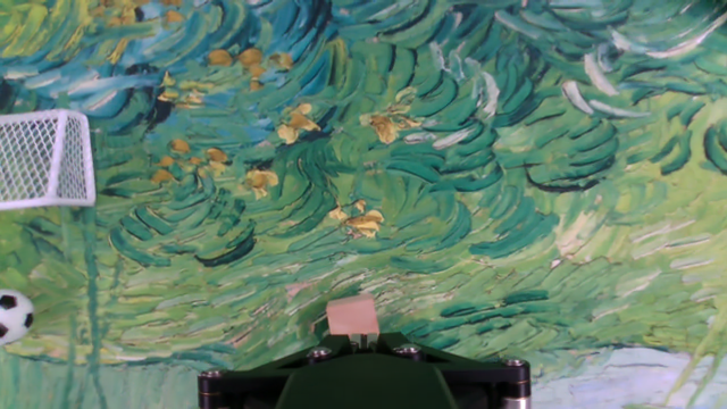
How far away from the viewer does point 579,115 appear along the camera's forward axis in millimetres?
367

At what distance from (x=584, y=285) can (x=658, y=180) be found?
9.3 centimetres

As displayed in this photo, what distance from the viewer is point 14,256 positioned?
0.346 metres

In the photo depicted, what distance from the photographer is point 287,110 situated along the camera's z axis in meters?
0.359

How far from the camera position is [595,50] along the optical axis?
36.9 cm

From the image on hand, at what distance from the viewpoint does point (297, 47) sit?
0.361 m

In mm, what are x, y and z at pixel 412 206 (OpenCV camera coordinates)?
(32, -4, 359)

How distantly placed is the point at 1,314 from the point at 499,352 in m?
0.320

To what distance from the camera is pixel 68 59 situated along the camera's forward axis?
1.162ft

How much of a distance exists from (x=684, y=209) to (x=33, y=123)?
450 millimetres

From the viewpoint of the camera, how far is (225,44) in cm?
35.8

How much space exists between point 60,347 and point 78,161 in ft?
0.411

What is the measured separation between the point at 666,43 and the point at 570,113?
0.087 metres

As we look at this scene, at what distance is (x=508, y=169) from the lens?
363 millimetres

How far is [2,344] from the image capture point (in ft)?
1.049

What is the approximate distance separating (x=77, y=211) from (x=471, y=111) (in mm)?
280

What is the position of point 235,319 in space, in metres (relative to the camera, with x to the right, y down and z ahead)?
(-0.090, 0.074, 0.351)

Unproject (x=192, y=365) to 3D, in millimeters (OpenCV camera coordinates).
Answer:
(-119, 104, 348)
